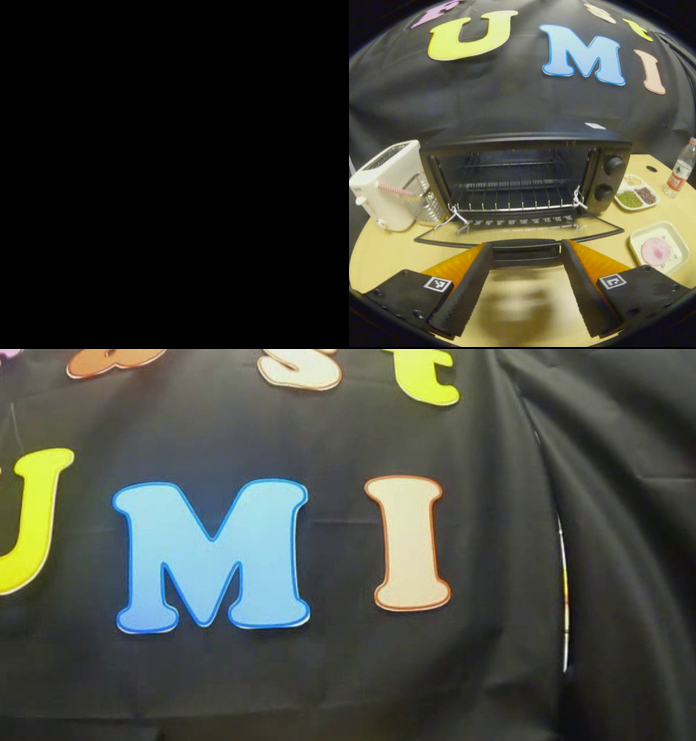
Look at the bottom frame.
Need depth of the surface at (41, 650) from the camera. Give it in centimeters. 46.1 centimeters or so.
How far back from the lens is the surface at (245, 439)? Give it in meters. It's about 0.646 meters away.
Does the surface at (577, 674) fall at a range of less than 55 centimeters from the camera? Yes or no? No.
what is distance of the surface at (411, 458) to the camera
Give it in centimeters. 75.1 centimeters.
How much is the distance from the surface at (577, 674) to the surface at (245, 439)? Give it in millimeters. 891 millimeters
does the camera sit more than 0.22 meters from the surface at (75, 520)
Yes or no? Yes.
